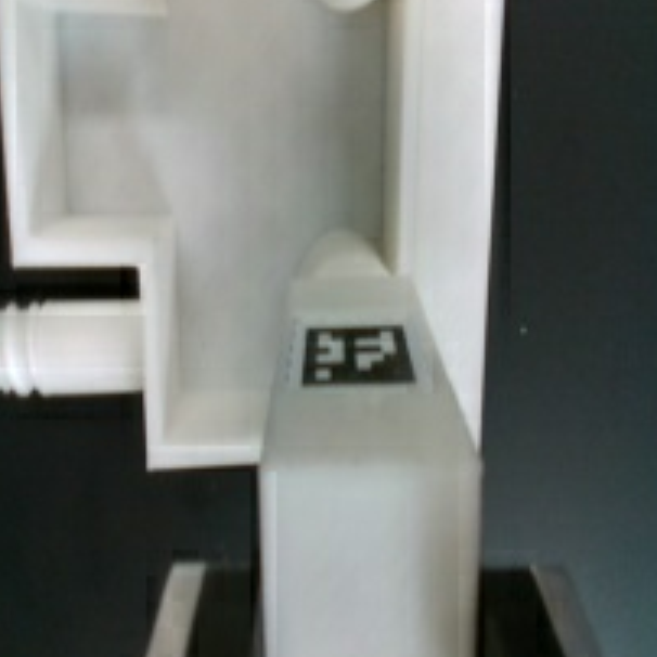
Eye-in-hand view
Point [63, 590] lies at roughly 170 millimeters from the camera.
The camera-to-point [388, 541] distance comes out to 69 millimeters.
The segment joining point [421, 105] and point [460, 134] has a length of 11 millimeters.
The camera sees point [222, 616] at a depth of 73 millimeters.
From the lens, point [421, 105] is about 127 millimeters away.
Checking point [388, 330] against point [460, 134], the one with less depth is point [388, 330].
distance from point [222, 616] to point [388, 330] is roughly 41 millimeters
